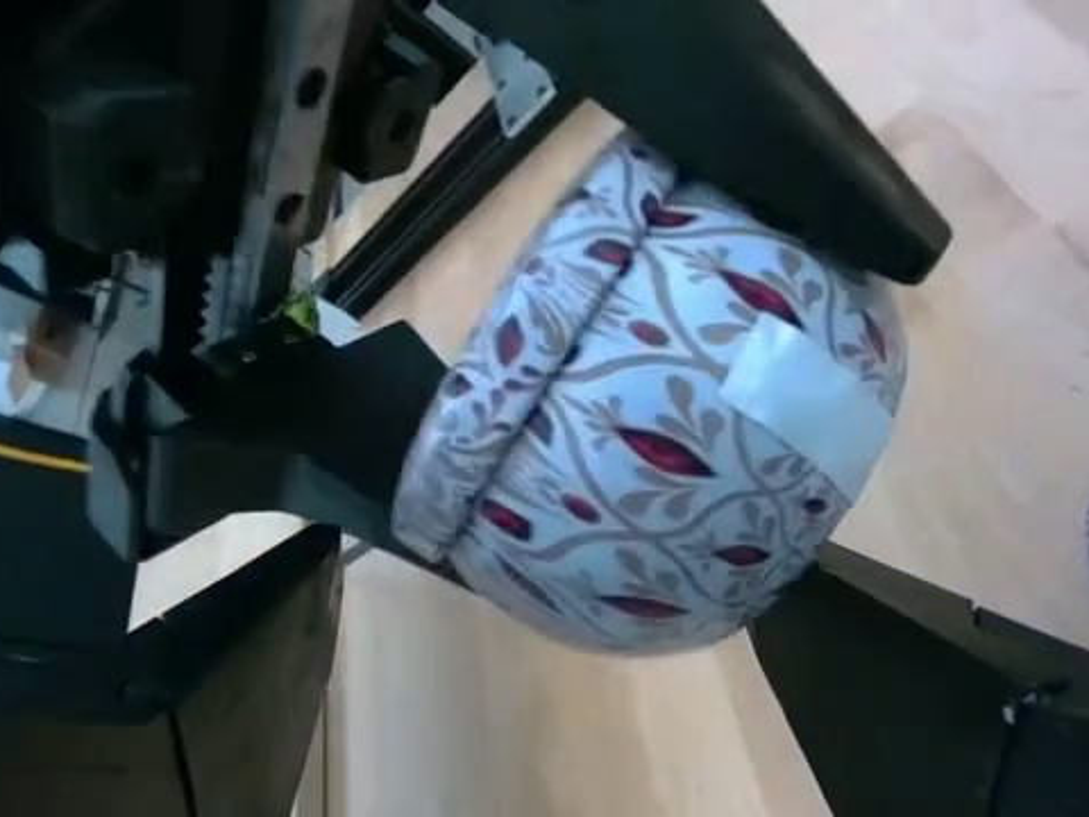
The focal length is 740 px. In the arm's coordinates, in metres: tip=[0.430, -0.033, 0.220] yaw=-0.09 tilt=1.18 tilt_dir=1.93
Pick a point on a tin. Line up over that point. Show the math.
Tin: at (638, 409)
Going straight down, the gripper lands at: (1004, 758)
Offset right in the image ≈ 0.038 m, after correcting for the viewing angle (in raw pixels, the point is left of the landing spot)
Offset up in the image ≈ -0.010 m, after correcting for the viewing angle (in raw pixels, the point is above the landing spot)
Image right, in the arm's axes = (cos(yaw), sin(yaw)) = (cos(-0.09), sin(-0.09)) = (0.996, -0.090)
Image up, in the arm's axes = (-sin(yaw), cos(yaw)) = (0.090, 0.996)
Move = offset right × image right + offset up × image up = 0.038 × (0.996, -0.090) + (-0.010) × (0.090, 0.996) = (0.037, -0.013) m
New position = tip + move = (0.430, -0.033) + (0.037, -0.013) = (0.467, -0.046) m
Distance to move = √(0.037² + (-0.013)²) = 0.039 m
Lined up before the move (within 0.02 m)? 0.039 ≥ 0.02, so no
